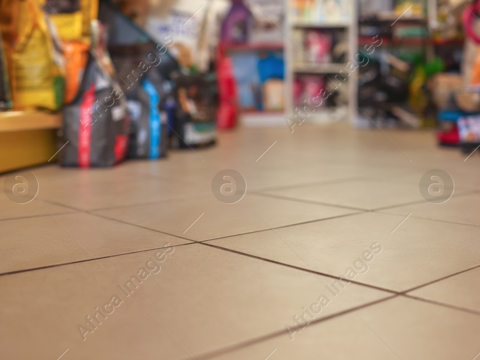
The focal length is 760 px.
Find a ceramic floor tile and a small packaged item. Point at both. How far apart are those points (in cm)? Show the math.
Ceramic floor tile: at (395, 242), depth ≈ 111.2 cm
Small packaged item: at (96, 112), depth ≈ 183.2 cm
Offset in the image plane ≈ 67.9 cm
Depth offset = 183.2 − 111.2 = 72.0 cm
Straight-line distance = √(offset in the image plane² + depth offset²) = √(67.9² + 72.0²) = 99.0 cm
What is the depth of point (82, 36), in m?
1.925
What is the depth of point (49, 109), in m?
1.840
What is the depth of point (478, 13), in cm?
260.6
